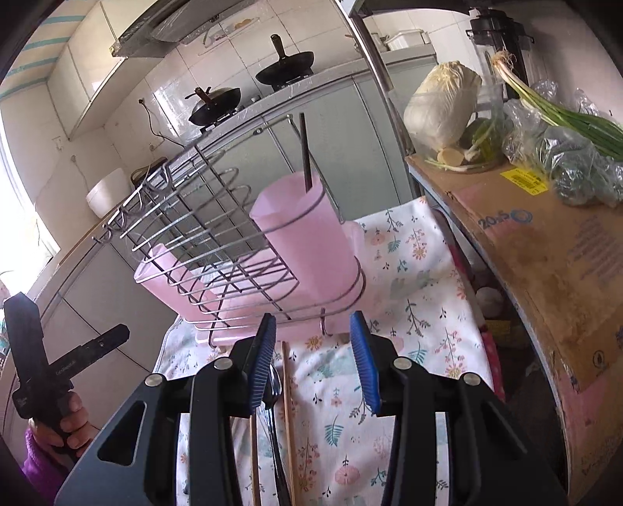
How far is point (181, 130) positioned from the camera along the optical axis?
1306mm

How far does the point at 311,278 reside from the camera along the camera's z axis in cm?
21.1

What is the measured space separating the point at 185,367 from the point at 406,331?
1.116 ft

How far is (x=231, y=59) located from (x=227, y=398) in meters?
1.661

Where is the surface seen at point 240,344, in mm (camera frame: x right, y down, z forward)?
(-31, 37, 95)

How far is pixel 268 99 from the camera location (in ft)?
2.558

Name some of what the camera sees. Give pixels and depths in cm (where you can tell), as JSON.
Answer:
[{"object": "metal spoon", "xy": [273, 389], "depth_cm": 23.1}, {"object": "rack", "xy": [203, 241]}, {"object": "cardboard box", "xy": [537, 241]}, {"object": "dark utensil", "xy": [306, 156]}]

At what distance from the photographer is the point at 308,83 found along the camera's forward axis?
739mm

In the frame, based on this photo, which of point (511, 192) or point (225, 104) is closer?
point (511, 192)

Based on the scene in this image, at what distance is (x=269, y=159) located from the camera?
3.119 ft

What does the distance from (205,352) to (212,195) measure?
905mm

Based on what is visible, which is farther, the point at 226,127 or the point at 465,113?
the point at 226,127

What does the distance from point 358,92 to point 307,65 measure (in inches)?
14.19

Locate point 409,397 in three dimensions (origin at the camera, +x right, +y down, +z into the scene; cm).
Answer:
(2.9, 4.3, 6.0)

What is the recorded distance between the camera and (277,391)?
0.753 feet

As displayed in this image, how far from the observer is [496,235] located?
219 millimetres

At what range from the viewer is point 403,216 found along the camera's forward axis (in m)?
0.336
